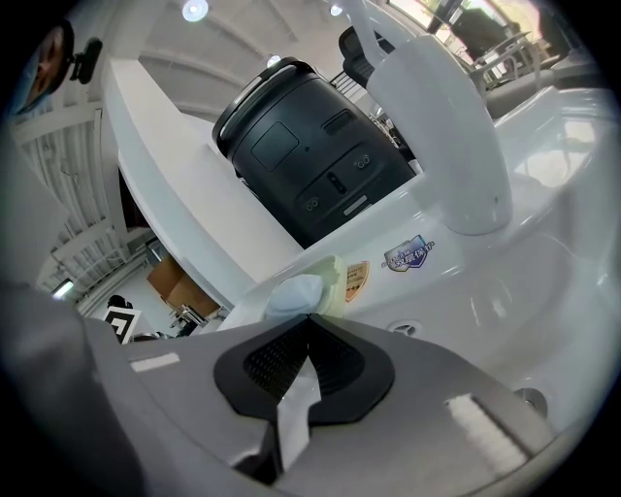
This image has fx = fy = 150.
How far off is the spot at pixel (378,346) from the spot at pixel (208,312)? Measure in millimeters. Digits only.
1468
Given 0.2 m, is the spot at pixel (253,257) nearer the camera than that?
Nope
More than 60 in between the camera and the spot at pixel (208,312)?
Nope
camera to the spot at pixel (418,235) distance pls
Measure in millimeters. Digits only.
107
